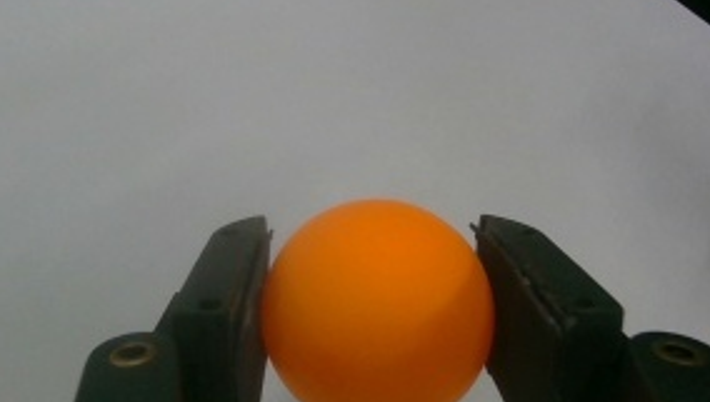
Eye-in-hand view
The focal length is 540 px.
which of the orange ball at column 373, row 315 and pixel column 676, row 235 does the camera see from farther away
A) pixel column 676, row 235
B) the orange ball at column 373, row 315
A) pixel column 676, row 235

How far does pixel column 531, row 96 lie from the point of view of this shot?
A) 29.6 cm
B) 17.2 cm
A) 29.6 cm

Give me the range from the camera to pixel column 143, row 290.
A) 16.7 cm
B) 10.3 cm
A) 16.7 cm

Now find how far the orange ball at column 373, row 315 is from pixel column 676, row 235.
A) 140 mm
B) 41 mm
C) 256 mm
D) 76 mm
C) 256 mm

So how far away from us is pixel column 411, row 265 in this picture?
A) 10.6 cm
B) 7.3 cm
B) 7.3 cm

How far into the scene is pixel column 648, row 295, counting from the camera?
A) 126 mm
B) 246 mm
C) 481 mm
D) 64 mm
B) 246 mm

